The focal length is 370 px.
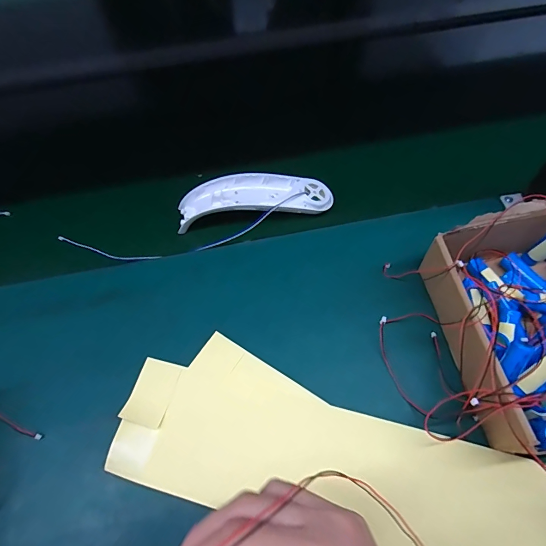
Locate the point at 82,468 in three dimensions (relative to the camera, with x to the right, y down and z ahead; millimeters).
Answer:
(-183, 187, 354)

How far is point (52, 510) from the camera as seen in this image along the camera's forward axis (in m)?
0.334

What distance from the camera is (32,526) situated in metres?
0.330

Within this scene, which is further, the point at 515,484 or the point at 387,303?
the point at 387,303

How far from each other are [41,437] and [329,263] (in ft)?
1.164

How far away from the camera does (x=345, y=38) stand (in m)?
0.678

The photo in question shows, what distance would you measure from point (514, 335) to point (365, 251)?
6.80 inches

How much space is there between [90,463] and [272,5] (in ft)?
5.238

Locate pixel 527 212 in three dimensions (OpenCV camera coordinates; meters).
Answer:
(0.254, -0.061, 0.368)

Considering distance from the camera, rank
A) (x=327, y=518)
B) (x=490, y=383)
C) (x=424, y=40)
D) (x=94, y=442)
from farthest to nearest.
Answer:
(x=424, y=40) → (x=94, y=442) → (x=490, y=383) → (x=327, y=518)

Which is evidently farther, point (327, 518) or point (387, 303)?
point (387, 303)

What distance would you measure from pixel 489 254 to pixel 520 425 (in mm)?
210

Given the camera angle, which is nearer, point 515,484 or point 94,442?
point 515,484

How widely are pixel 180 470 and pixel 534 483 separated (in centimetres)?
31.3

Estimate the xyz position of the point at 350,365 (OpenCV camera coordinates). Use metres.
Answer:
(0.085, 0.101, 0.403)

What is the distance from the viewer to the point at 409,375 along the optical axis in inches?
14.76

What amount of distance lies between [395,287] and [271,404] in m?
0.190

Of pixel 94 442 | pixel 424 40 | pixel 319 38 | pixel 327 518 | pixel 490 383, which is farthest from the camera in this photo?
pixel 424 40

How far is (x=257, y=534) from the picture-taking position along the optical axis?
164 millimetres

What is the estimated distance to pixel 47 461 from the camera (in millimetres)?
359

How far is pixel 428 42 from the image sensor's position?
1241mm

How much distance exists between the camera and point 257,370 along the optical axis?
1.233 ft

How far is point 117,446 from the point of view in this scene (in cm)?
35.1
